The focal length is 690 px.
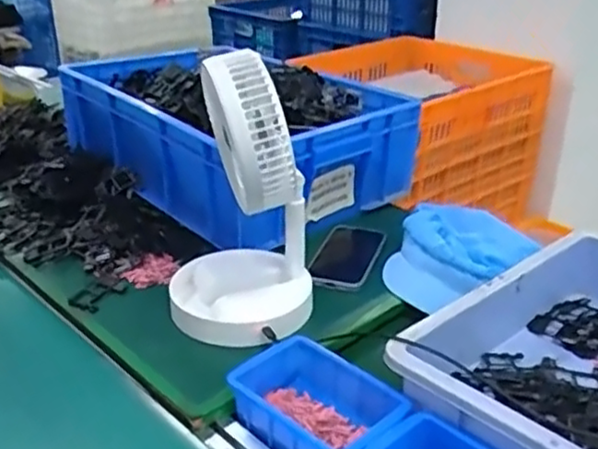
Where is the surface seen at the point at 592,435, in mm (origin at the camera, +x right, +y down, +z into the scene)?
(245, 176, 574)

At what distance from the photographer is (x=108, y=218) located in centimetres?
92.9

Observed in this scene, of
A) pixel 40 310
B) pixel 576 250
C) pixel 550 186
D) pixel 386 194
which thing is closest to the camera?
pixel 576 250

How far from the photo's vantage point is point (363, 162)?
92.9cm

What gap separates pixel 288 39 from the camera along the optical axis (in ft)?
6.923

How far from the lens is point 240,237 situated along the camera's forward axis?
0.837 metres

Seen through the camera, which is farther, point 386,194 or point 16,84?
point 16,84

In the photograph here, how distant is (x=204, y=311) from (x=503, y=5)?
51.00 inches

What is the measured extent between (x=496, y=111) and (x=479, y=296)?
2.790ft

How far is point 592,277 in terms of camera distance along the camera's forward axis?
79.0 centimetres

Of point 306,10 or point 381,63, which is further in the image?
point 306,10

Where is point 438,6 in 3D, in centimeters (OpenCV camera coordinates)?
(32.9, -51.4, 163.6)

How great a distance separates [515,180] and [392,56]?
1.441ft

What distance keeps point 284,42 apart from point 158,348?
1543 millimetres

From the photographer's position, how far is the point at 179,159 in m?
0.906

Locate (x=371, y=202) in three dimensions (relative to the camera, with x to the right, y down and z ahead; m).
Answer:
(0.104, -0.031, 0.982)

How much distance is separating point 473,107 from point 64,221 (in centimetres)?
84.0

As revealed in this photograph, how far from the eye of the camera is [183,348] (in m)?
0.746

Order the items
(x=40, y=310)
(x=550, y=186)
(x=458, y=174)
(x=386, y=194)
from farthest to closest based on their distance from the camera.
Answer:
1. (x=550, y=186)
2. (x=458, y=174)
3. (x=386, y=194)
4. (x=40, y=310)

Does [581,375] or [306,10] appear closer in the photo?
[581,375]

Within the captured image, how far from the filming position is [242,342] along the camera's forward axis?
71.4cm

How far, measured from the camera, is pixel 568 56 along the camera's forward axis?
5.902ft

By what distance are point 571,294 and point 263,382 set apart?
0.385 m
